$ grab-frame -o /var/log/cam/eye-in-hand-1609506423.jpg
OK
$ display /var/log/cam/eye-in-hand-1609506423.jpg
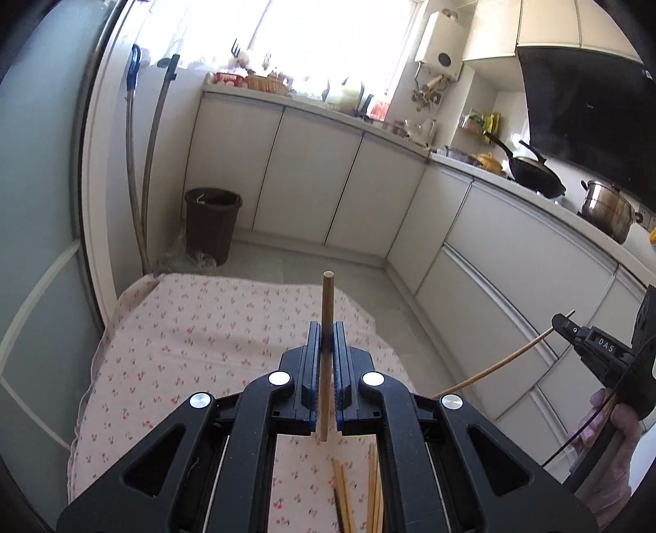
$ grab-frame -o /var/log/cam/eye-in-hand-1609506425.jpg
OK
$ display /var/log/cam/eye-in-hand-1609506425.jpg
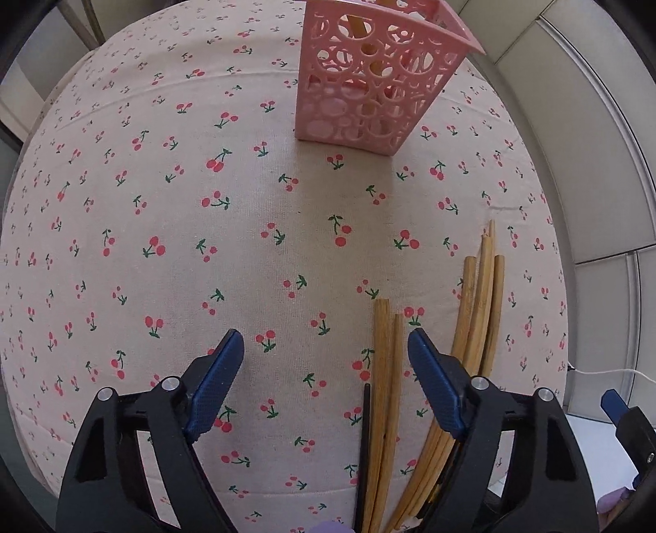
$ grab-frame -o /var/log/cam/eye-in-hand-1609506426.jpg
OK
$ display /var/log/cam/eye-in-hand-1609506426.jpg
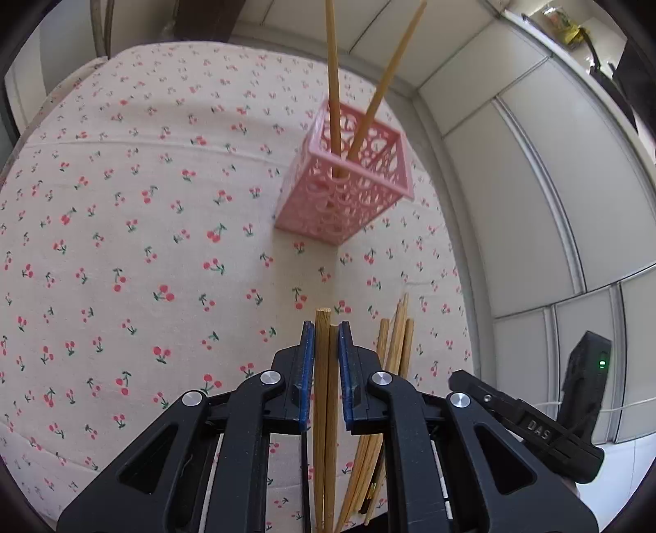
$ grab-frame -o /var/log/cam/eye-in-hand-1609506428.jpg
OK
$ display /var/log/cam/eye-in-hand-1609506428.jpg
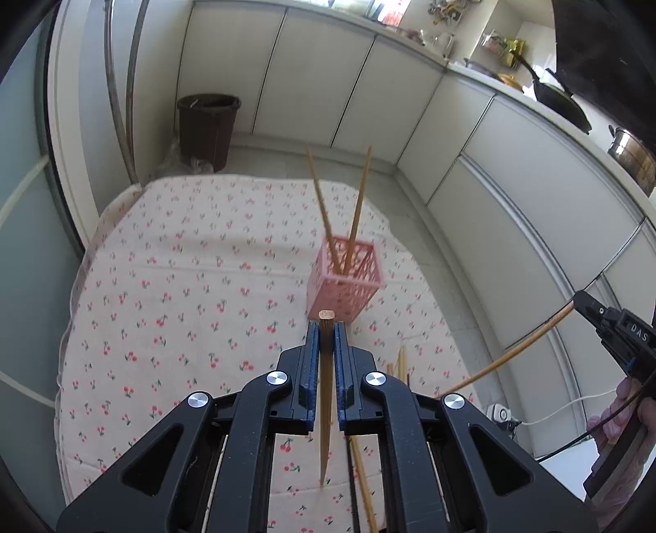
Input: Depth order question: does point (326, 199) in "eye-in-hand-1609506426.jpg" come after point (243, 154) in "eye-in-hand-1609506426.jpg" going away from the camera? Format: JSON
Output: {"result": false}
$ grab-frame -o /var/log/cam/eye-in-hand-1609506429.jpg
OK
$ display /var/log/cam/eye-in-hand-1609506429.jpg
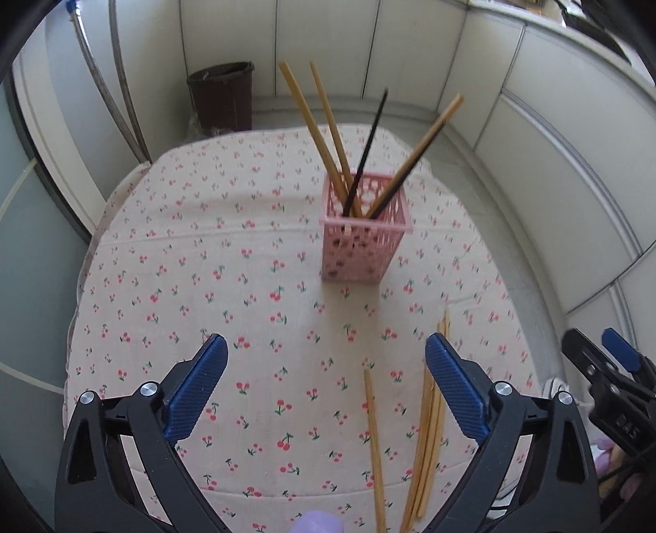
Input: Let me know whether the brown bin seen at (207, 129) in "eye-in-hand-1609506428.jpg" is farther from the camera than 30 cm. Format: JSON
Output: {"result": true}
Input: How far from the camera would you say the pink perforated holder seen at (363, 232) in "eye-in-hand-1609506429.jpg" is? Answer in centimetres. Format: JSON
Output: {"result_cm": 20.7}
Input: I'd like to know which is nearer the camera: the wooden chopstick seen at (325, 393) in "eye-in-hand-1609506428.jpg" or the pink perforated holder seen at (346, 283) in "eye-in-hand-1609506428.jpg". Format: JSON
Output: {"result": "wooden chopstick"}
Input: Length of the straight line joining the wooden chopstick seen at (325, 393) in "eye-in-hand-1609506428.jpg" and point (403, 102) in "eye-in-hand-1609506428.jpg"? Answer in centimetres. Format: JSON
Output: {"result_cm": 132.4}
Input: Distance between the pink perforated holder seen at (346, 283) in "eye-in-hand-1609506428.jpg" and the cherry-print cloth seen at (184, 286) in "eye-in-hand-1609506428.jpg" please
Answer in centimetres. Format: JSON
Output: {"result_cm": 22.5}
